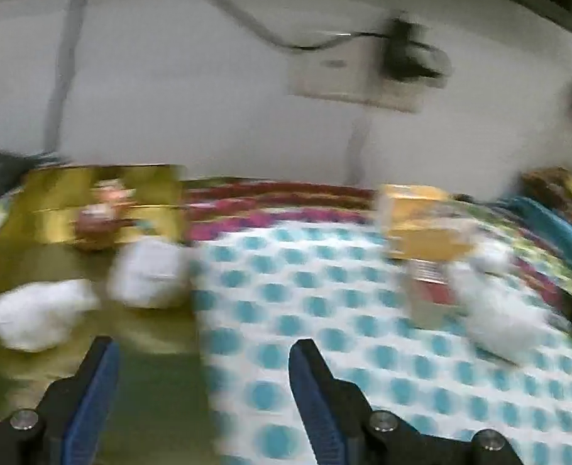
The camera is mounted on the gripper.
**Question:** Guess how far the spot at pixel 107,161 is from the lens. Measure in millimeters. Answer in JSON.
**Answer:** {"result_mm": 460}

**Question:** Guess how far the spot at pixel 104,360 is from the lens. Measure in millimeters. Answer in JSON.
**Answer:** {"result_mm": 94}

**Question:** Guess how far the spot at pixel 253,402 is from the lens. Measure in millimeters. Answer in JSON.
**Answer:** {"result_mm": 226}

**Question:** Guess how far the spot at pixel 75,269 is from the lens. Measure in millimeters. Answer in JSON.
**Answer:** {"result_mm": 289}

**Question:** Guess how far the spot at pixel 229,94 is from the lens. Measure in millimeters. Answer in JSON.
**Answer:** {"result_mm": 441}

